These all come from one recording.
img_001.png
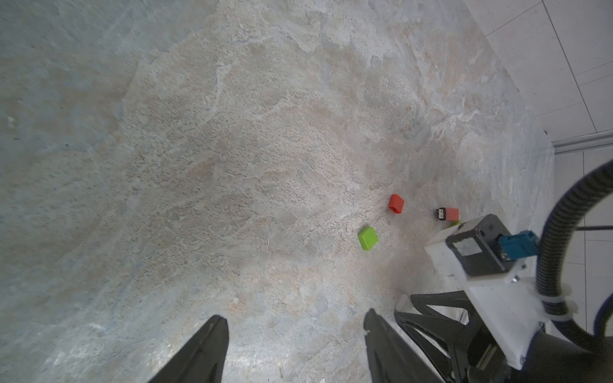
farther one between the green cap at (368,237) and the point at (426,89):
the point at (426,89)
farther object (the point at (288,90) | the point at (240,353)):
the point at (288,90)
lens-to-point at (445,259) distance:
178 millimeters
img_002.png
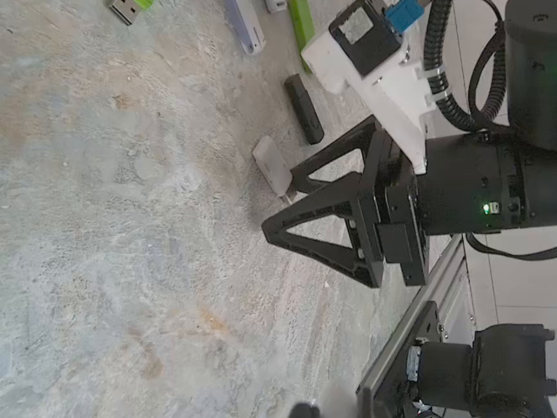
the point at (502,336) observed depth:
411 millimeters
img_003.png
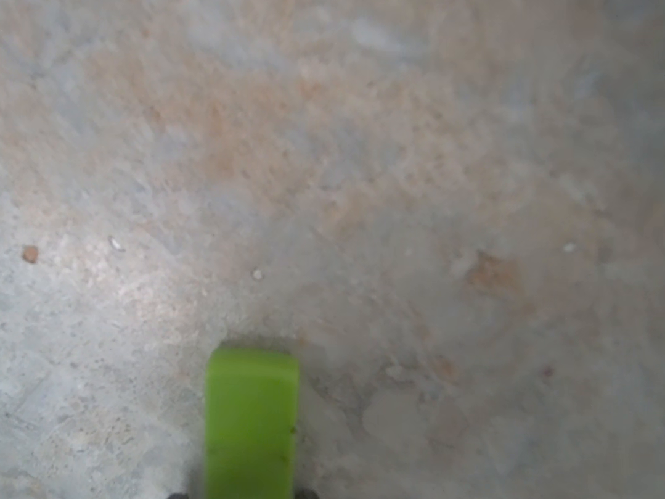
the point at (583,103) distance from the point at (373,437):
67 millimeters
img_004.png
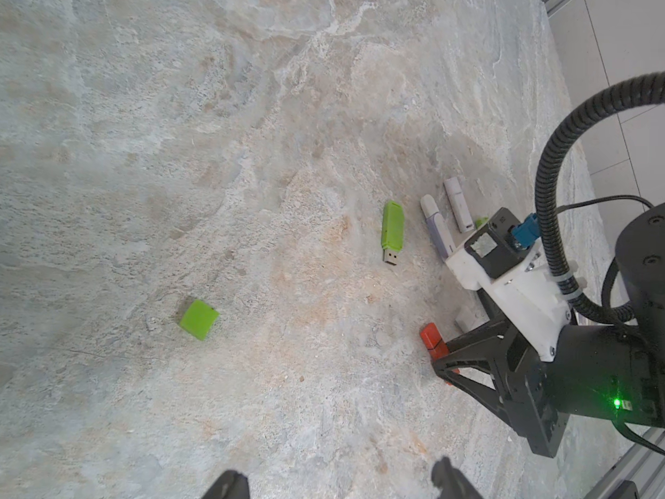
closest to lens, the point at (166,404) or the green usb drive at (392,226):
the point at (166,404)
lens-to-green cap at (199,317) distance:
210 millimeters
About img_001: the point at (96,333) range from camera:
117 millimeters
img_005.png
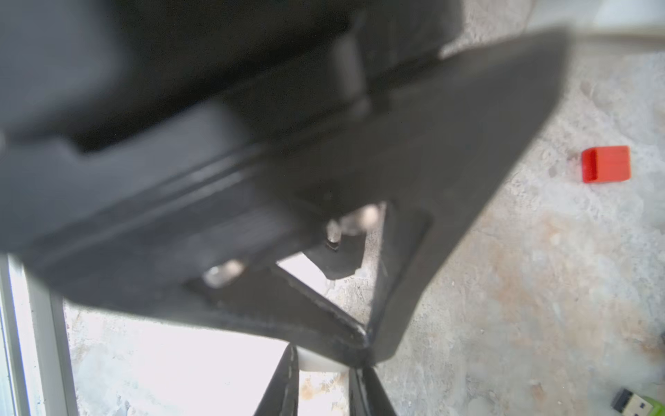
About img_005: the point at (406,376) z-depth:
129 millimeters
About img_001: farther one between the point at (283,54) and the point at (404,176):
the point at (404,176)
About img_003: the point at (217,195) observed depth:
75 millimeters
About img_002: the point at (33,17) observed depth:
186 millimeters
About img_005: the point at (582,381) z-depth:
125 millimeters
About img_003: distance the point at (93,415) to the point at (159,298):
34 millimeters
